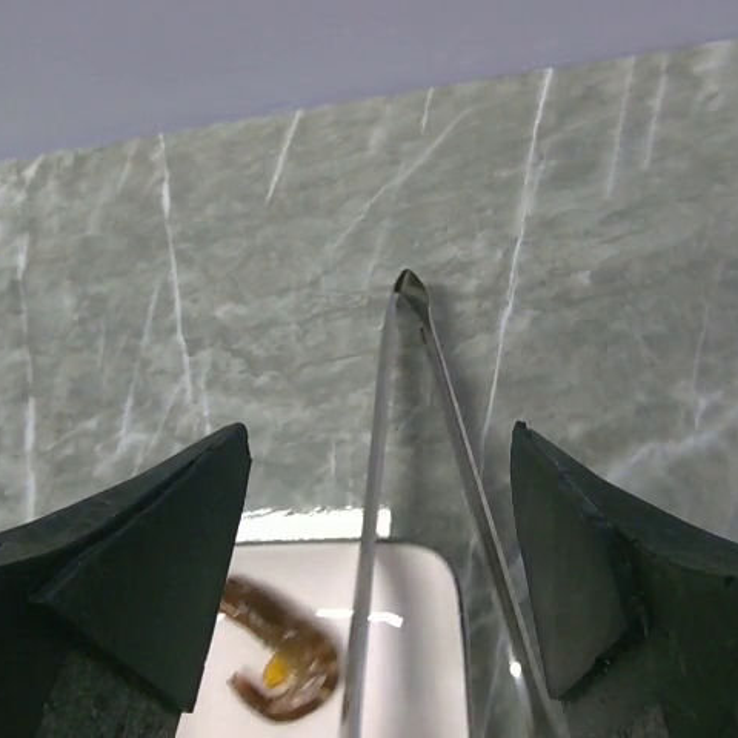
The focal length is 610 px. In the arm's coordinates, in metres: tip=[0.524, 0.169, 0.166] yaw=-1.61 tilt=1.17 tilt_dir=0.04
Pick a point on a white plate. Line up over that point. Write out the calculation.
White plate: pixel (414, 680)
Going straight down, the gripper lands at: (449, 491)
Error right in the picture ≈ -0.015 m
Error up in the picture ≈ -0.082 m
Picture right, in the arm's axes = (cos(yaw), sin(yaw)) = (cos(-1.61), sin(-1.61)) = (-0.039, -0.999)
Picture up, in the arm's axes = (-sin(yaw), cos(yaw)) = (0.999, -0.039)
Move = error right × picture right + error up × picture up = -0.015 × (-0.039, -0.999) + (-0.082) × (0.999, -0.039) = (-0.081, 0.018) m
Goal = tip + move = (0.524, 0.169) + (-0.081, 0.018) = (0.443, 0.187) m
Length of the move = √((-0.081)² + 0.018²) = 0.083 m
Lined up to begin with (within 0.02 m)? 0.083 ≥ 0.02, so no
